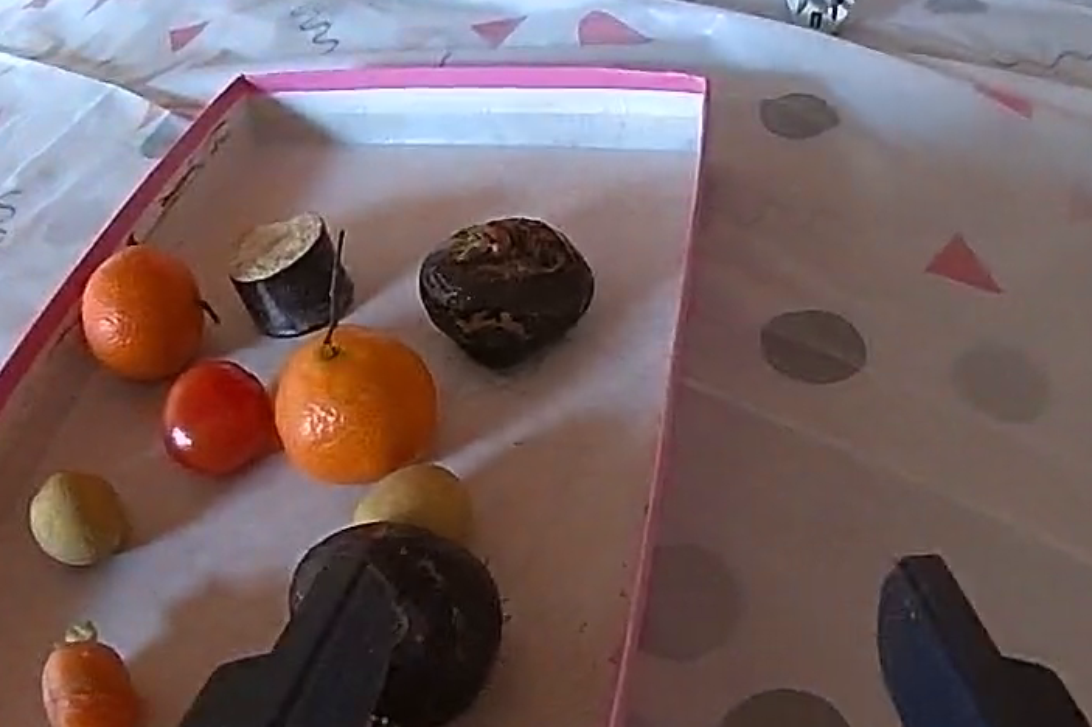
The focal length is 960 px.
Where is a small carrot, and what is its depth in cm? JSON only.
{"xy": [87, 692], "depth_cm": 17.1}
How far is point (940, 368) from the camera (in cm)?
26.3
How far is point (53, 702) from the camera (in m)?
0.17
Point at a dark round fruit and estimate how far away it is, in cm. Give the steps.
Position in the image: (510, 285)
Opposite edges: (446, 335), (566, 239)
Apparent size = √((566 - 446)² + (335 - 239)²) = 154 px
Physical size ≈ 4.3 cm
Depth = focal length × physical size / apparent size = 960 × 4.3 / 154 = 26.8 cm
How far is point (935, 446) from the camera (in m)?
0.24
